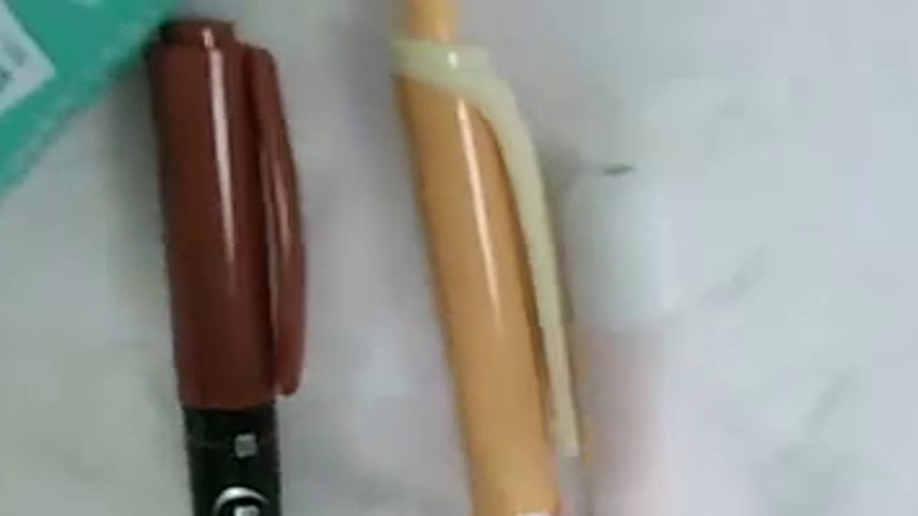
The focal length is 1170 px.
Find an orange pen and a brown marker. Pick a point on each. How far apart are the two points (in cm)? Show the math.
Orange pen: pixel (494, 307), depth ≈ 14.0 cm
Brown marker: pixel (229, 229), depth ≈ 13.1 cm
Gap in the image plane ≈ 3.1 cm
Depth gap = 14.0 - 13.1 = 0.9 cm
Distance = √(gap in the image plane² + depth gap²) = √(3.1² + 0.9²) = 3.2 cm
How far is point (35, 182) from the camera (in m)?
0.139
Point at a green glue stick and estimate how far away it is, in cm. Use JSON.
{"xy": [1, 47], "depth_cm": 11.5}
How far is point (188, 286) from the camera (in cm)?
13.3
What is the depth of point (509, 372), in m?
0.144
